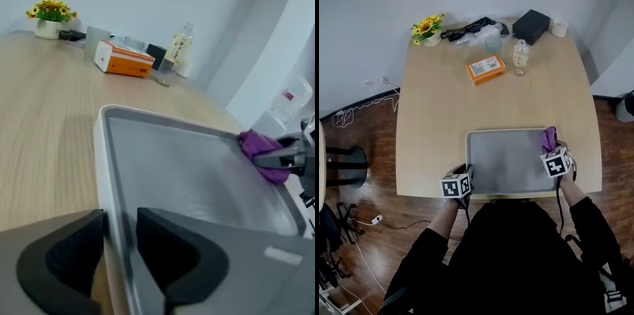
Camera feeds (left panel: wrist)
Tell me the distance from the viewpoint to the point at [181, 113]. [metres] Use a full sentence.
The depth of the point at [181, 113] is 0.362 m.
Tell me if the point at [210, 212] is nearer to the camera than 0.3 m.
yes
